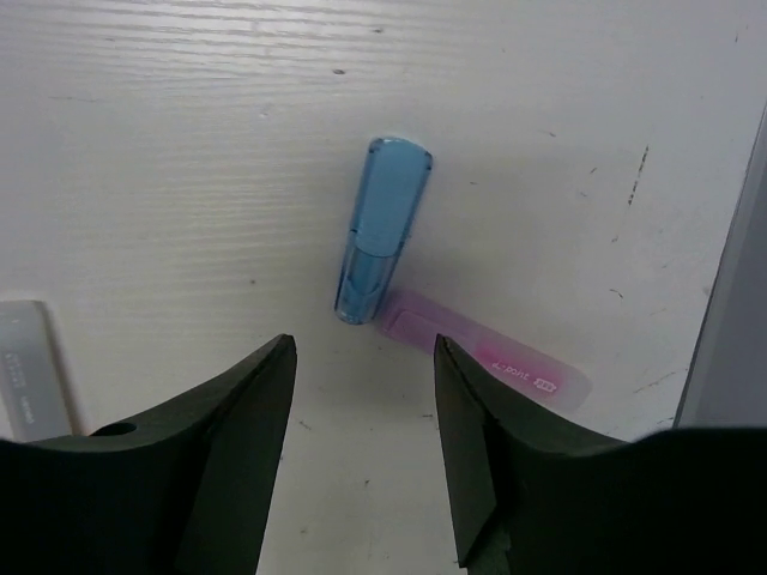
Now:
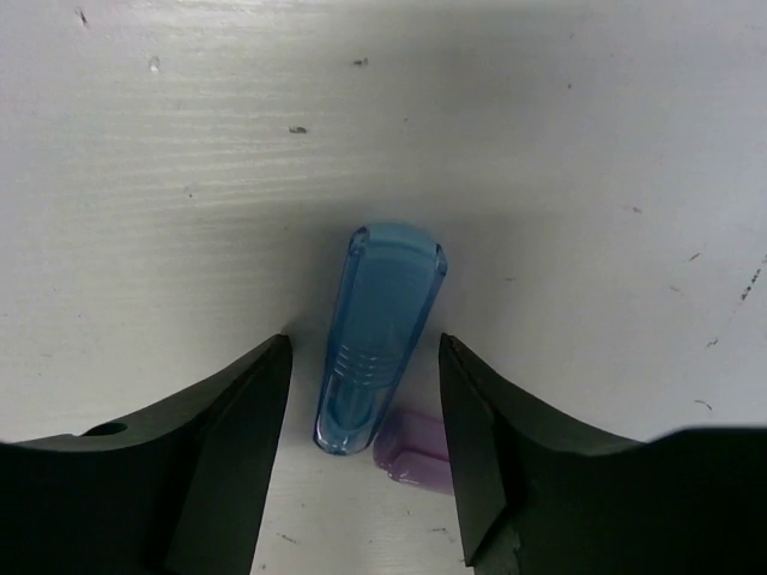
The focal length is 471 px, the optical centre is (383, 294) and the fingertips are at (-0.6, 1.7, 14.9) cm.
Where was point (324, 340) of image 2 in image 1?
[345, 230]
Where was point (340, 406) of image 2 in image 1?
[357, 275]
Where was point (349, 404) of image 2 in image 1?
[364, 272]
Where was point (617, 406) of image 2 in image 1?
[552, 292]
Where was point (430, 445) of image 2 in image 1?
[422, 311]
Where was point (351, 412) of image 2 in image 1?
[366, 279]
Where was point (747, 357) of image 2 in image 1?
[639, 252]
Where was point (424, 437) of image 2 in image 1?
[418, 305]
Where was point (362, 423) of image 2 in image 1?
[373, 289]
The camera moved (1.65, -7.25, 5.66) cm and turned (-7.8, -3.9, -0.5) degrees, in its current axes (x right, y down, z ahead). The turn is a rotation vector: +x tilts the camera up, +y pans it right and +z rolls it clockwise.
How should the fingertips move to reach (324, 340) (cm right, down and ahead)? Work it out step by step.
Same point in image 1: (345, 230)
Lens distortion: small
With the camera's turn undone = (345, 230) rotated by (7.8, 3.9, 0.5) degrees = (377, 163)
Shift in y = 163 - 340 = -177 px
Pixels from centre = 163 - 294 = -131 px
Depth = (focal length * move down - pixels from centre * move ahead) / shift = (471 * (-7.25) - (-131) * 5.66) / (-177) = (-3414.75 - (-741.46)) / (-177) = -2673.29 / (-177) = 15.1 cm
Right of the camera = (x - centre x) * depth / focal length = (324 - 383) * 15.1 / 471 = -1.9 cm
Down from the camera = (y - centre y) * depth / focal length = (340 - 294) * 15.1 / 471 = 1.5 cm
From the fingertips = (right, down, depth) - fingertips = (-1.9, 1.5, 15.1) - (-0.6, 1.7, 14.9) = (-1.3, -0.2, 0.2) cm
Between the fingers? yes
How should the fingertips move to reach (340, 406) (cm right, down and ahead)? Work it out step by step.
Same point in image 1: (357, 275)
Lens distortion: small
With the camera's turn undone = (357, 275) rotated by (7.8, 3.9, 0.5) degrees = (389, 210)
Shift in y = 210 - 406 = -196 px
Pixels from centre = 210 - 294 = -84 px
Depth = (focal length * move down - pixels from centre * move ahead) / shift = (471 * (-7.25) - (-84) * 5.66) / (-196) = (-3414.75 - (-475.44)) / (-196) = -2939.31 / (-196) = 15.0 cm
Right of the camera = (x - centre x) * depth / focal length = (340 - 383) * 15.0 / 471 = -1.4 cm
Down from the camera = (y - centre y) * depth / focal length = (406 - 294) * 15.0 / 471 = 3.6 cm
From the fingertips = (right, down, depth) - fingertips = (-1.4, 3.6, 15.0) - (-0.6, 1.7, 14.9) = (-0.8, 1.9, 0.1) cm
Between the fingers? maybe
